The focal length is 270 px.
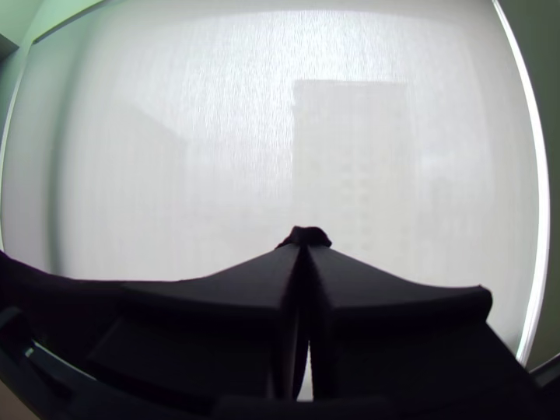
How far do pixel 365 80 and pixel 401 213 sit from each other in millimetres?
291

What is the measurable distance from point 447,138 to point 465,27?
35.4 cm

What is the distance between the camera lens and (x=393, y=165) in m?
0.497

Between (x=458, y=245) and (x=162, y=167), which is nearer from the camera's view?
(x=458, y=245)

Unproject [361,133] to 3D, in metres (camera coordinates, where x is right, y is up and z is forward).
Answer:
(0.162, 0.152, 0.502)

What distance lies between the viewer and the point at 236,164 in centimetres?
53.5

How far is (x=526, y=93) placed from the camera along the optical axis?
1.424 ft

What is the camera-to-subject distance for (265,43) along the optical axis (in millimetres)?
523

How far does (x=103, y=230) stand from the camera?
23.08 inches

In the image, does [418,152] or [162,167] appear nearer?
[418,152]

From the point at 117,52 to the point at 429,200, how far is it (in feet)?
3.004

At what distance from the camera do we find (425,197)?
491 millimetres

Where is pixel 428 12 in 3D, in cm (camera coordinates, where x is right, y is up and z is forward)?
(37.9, 50.6, 46.8)

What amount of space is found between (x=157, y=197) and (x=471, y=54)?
0.847m

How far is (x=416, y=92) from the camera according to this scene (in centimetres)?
48.4

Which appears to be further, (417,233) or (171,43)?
(171,43)

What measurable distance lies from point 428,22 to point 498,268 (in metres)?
0.642

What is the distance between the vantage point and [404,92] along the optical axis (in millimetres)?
488

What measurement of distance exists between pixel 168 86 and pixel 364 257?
58.7 cm

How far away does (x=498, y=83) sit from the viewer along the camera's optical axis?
45.2 cm

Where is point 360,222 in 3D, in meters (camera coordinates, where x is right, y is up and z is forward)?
(0.157, -0.027, 0.508)
